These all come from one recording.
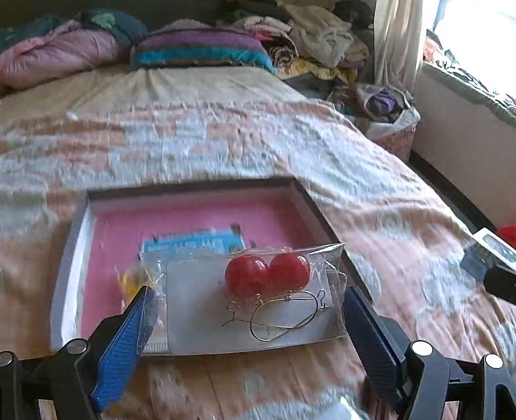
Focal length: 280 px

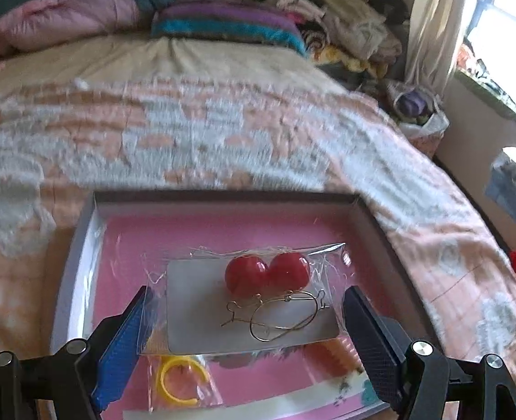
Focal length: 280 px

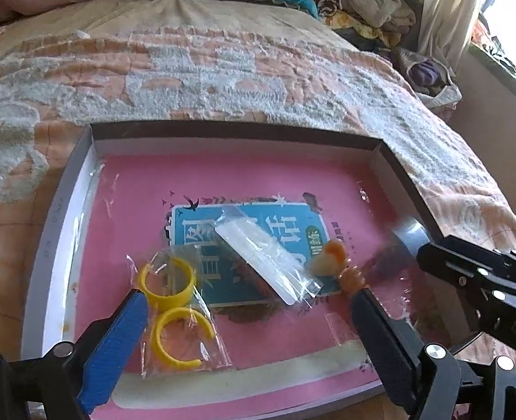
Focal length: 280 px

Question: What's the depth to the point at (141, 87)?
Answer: 0.311 m

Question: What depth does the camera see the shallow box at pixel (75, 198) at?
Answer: 0.181 m

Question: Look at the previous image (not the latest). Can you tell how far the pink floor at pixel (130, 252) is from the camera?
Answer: 0.241 m

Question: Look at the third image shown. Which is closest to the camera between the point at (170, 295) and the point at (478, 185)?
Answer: the point at (170, 295)

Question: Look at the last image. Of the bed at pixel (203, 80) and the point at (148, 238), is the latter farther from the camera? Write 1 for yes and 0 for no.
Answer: 0

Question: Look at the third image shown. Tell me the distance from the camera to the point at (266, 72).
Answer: 0.411 m

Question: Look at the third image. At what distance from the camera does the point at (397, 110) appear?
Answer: 0.442 m

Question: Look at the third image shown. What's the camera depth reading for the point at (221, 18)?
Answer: 0.603 m

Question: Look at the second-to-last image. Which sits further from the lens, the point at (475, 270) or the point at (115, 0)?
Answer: the point at (115, 0)

